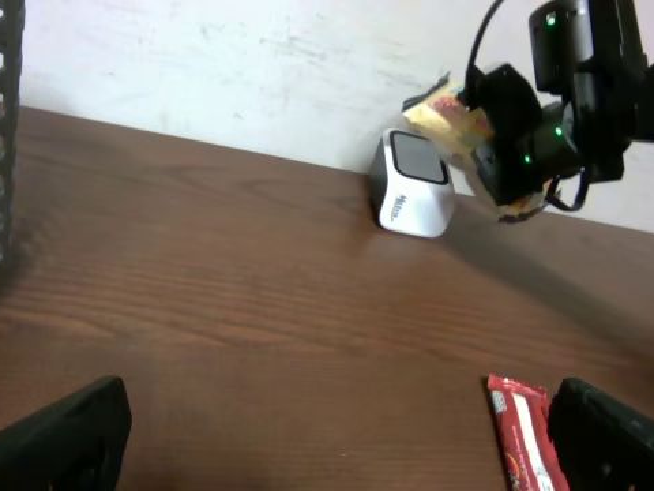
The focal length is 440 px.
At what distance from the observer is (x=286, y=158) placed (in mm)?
605

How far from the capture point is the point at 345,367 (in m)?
0.327

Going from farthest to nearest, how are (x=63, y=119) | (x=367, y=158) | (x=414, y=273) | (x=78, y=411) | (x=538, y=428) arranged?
(x=367, y=158), (x=63, y=119), (x=414, y=273), (x=538, y=428), (x=78, y=411)

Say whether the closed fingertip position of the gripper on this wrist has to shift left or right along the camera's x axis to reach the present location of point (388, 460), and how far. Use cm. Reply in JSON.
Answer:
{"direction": "right", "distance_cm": 3.7}

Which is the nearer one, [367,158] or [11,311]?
[11,311]

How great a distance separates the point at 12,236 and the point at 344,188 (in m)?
0.361

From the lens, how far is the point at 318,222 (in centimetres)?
49.0

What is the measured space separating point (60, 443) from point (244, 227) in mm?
374

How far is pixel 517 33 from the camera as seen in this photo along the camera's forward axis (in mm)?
555

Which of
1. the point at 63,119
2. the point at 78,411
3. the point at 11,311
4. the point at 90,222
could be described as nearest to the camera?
the point at 78,411

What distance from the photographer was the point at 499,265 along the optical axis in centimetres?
52.9

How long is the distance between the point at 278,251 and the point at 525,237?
0.381 m

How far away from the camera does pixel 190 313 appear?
329 mm

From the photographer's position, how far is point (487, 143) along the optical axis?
0.422 meters

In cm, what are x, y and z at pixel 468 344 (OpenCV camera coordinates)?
(12.5, 8.8, 39.0)

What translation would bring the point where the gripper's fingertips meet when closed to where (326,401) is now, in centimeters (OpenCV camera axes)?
(-0.2, 7.1, 20.1)

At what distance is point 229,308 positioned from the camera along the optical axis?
34.3cm

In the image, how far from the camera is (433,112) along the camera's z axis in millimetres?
447

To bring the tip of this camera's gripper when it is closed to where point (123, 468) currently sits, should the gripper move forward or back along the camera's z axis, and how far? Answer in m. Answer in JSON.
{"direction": "forward", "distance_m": 0.132}

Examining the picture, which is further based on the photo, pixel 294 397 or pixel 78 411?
pixel 294 397

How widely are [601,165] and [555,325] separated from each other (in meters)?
0.194

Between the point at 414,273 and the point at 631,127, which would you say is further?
the point at 414,273

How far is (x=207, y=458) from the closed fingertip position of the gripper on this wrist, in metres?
0.182

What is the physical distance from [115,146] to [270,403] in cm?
36.3

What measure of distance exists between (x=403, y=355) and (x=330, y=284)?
0.094 m

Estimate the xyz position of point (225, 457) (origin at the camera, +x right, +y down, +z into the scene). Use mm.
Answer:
(-56, 118, 246)

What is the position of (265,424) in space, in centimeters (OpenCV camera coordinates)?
(-3.8, 11.0, 27.0)
